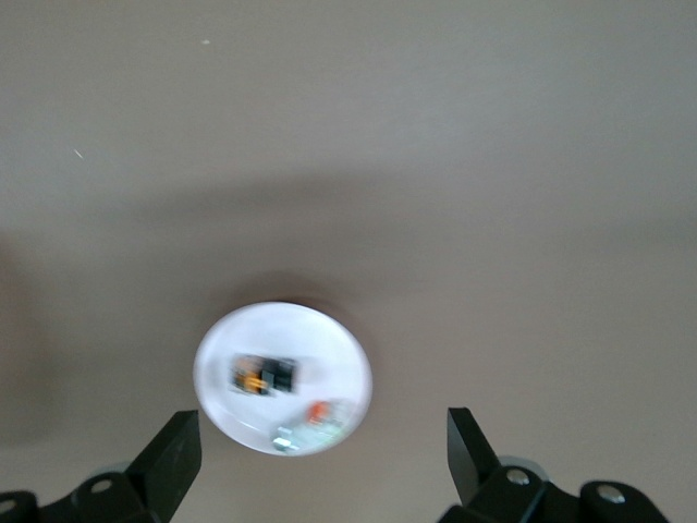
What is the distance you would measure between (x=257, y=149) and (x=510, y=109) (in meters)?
0.248

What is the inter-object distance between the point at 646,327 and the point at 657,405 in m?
0.103

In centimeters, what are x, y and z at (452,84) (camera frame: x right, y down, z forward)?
(9.7, -17.0, 39.8)

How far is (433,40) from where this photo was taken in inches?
15.29

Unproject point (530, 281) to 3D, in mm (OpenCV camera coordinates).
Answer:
(192, 20, 448)

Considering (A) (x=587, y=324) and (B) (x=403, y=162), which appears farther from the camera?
(A) (x=587, y=324)

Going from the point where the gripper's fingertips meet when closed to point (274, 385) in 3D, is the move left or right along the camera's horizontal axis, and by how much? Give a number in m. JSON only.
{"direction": "left", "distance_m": 0.070}

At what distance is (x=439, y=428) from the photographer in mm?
494

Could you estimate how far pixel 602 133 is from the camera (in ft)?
1.341

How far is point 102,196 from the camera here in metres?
0.425

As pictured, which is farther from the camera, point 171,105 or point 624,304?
point 624,304

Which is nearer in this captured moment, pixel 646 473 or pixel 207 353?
pixel 207 353

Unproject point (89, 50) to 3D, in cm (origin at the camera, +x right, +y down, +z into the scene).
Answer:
(-24.4, -19.9, 39.0)

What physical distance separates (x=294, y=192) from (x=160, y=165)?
0.445ft

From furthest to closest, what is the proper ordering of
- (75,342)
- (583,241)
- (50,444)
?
(50,444) → (75,342) → (583,241)

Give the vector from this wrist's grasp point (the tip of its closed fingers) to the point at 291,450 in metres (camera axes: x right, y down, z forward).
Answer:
(-0.056, 0.152, 0.311)

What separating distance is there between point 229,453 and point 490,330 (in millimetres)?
339

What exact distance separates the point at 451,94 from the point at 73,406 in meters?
0.540

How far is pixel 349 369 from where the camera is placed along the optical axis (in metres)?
0.470

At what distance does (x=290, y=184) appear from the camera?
42.2 centimetres

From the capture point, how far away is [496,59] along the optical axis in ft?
1.287

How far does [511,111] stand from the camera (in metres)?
0.404

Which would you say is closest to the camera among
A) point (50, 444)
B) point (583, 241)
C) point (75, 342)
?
point (583, 241)

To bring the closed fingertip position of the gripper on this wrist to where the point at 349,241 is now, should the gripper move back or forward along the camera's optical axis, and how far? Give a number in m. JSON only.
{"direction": "forward", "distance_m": 0.273}

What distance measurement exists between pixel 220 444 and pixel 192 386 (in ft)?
0.267

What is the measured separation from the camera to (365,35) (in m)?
0.387

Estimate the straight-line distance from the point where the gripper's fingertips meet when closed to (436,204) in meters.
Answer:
0.305
